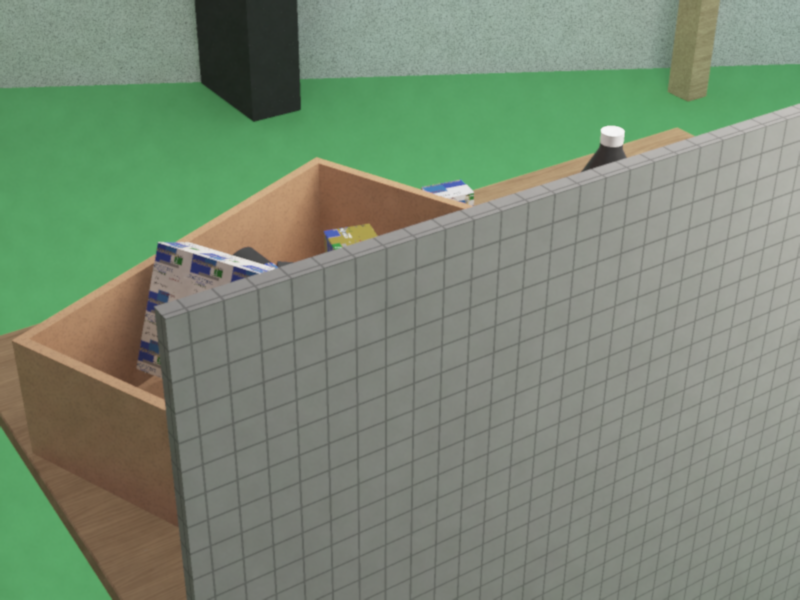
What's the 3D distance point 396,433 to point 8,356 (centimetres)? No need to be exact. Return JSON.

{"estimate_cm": 83}

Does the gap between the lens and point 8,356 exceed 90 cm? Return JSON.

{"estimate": true}

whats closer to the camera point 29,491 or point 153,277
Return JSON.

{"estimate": "point 153,277"}

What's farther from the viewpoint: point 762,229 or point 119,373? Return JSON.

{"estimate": "point 119,373"}

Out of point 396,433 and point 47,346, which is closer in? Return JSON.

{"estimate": "point 396,433"}

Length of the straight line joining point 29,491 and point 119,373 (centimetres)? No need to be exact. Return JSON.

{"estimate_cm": 139}

